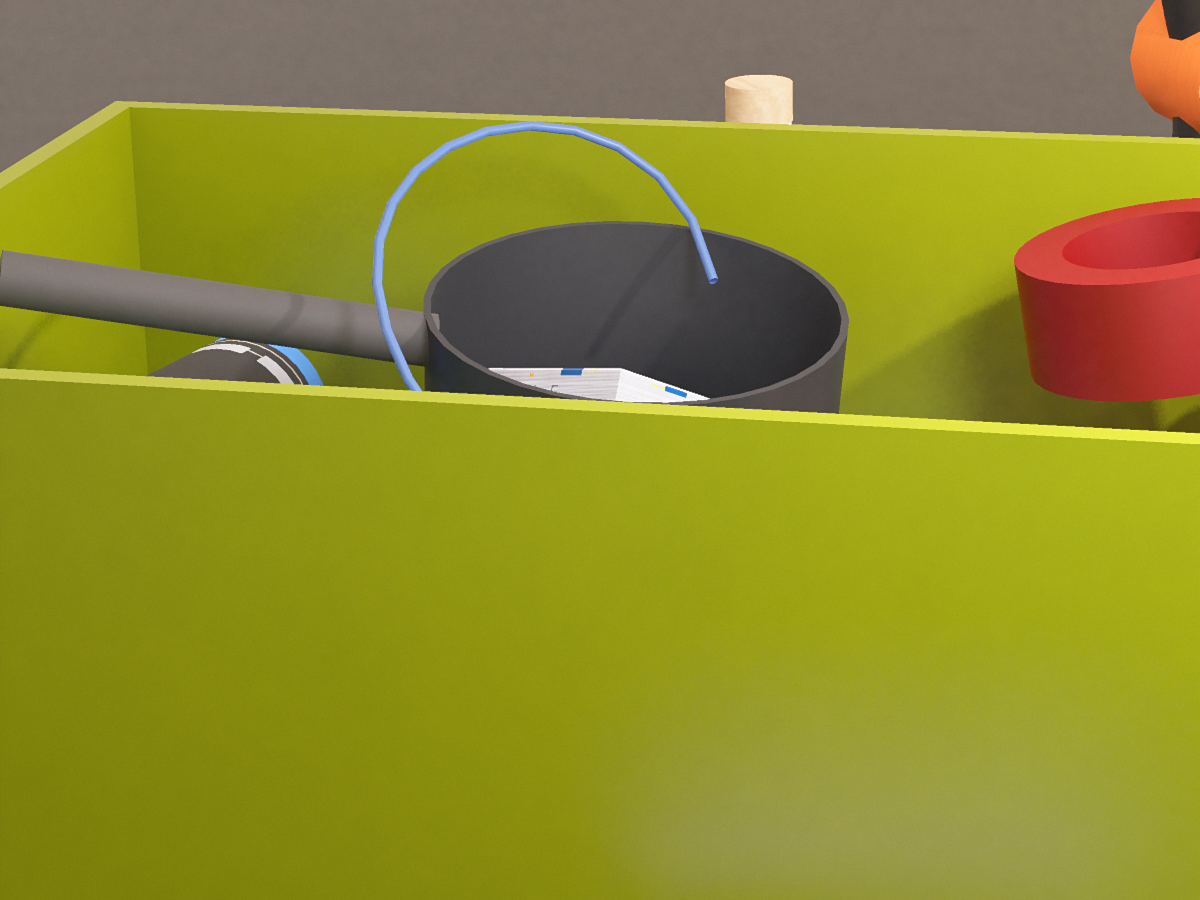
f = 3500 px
### Camera-to-point at (1157, 661) range? Don't use digits.
one hundred fourteen centimetres

### What's the distance from my viewpoint to the point at (363, 125)? Don't use digits.
one hundred fifty-six centimetres

### Which object lies further away from the lens, the point at (798, 479) or the point at (344, 13)?
the point at (344, 13)

### distance from camera to the point at (213, 724)? Don't use digits.
one hundred twenty-three centimetres

### How much distance lies between the point at (328, 433) and the point at (798, 479), point to point? Don't use digits.
sixteen centimetres

### How far from the camera would you say the point at (423, 635) is? Don't use digits.
one hundred twenty centimetres

### Let me know the depth of the point at (328, 433). Don't use digits.
one hundred eighteen centimetres

